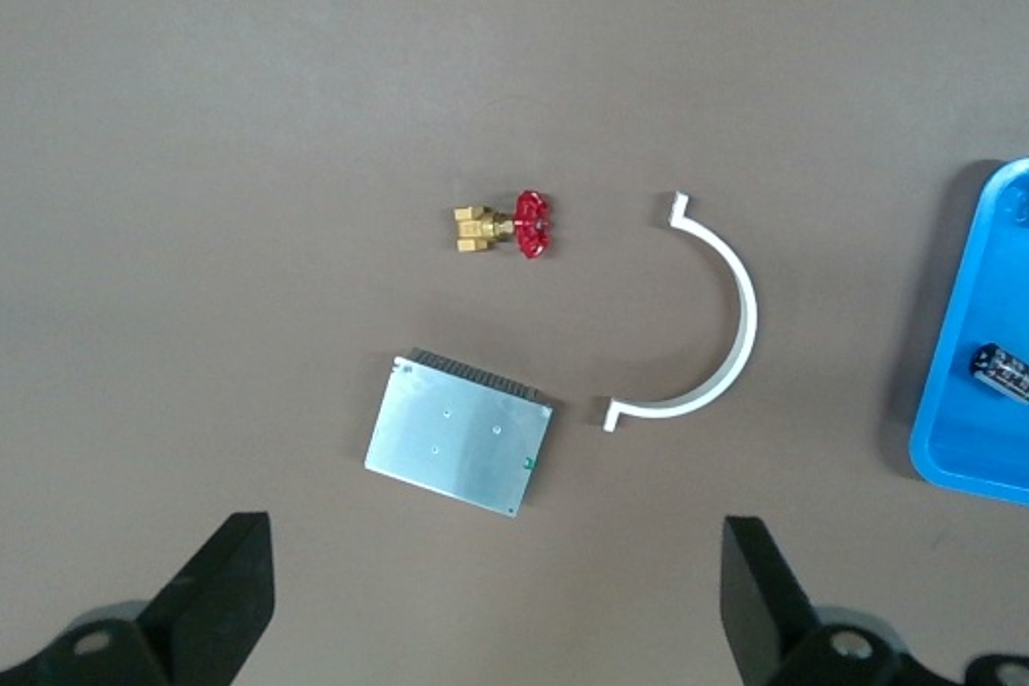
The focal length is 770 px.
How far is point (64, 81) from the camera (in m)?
0.618
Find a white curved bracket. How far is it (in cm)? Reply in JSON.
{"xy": [681, 407], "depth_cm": 60.9}
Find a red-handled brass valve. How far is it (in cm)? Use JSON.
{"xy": [483, 225], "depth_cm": 59.4}
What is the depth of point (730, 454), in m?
0.635
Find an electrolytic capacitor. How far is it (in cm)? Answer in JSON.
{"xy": [996, 367], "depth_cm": 58.2}
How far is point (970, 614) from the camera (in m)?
0.644
